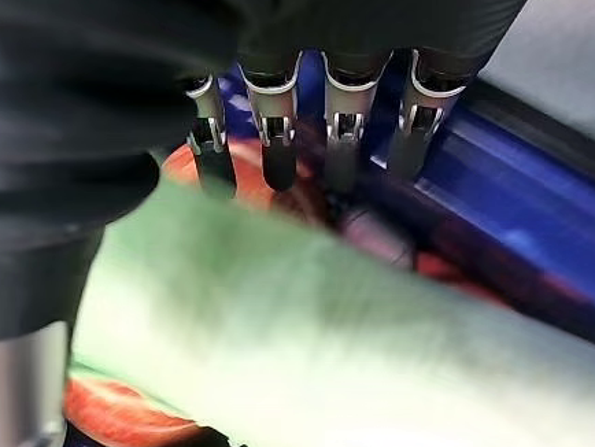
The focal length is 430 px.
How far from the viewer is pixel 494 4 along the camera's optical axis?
0.253ft

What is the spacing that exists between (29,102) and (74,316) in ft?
0.11

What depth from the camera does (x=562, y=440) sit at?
0.12 meters

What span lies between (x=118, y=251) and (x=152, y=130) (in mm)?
76

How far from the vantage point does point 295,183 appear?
0.17 m

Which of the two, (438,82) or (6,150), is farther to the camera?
(438,82)

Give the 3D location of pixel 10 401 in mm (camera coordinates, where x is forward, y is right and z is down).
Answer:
(60, -41, 25)

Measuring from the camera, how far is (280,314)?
123 mm

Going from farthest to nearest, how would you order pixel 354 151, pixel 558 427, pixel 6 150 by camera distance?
1. pixel 354 151
2. pixel 558 427
3. pixel 6 150

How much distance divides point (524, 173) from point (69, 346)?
14.2 cm

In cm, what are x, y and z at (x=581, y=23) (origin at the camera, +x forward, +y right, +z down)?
(17.4, 10.6, -7.3)

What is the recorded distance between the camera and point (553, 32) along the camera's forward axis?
17.9cm

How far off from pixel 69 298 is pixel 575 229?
145mm

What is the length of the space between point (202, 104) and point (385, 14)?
0.211ft

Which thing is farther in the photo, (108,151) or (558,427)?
(558,427)

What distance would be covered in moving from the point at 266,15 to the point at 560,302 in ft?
0.43

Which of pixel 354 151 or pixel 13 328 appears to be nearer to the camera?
pixel 13 328

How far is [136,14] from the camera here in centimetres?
4.8

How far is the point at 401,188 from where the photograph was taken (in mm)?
156

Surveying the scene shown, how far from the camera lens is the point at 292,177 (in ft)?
0.54

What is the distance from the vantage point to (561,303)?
0.465 ft

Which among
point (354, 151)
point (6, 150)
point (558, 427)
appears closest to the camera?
point (6, 150)

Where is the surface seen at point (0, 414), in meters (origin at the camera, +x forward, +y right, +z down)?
(0.059, -0.042, 0.027)
